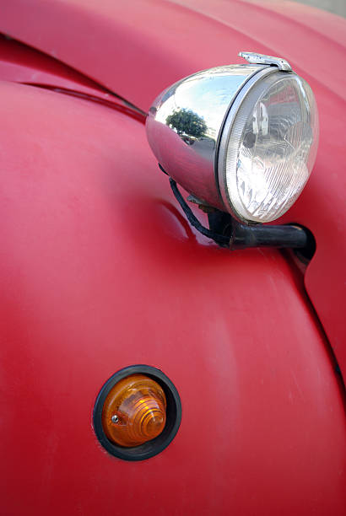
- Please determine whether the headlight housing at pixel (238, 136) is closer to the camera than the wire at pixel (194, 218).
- yes
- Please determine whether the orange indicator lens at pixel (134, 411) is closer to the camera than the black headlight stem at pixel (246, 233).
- yes
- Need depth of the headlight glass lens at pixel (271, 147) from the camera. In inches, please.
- Approximately 32.2 in.
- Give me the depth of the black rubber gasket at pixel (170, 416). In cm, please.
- About 81.9 cm from the camera.
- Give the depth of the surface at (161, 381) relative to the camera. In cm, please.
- Its depth is about 81.5 cm.
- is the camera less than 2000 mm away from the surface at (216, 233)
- yes
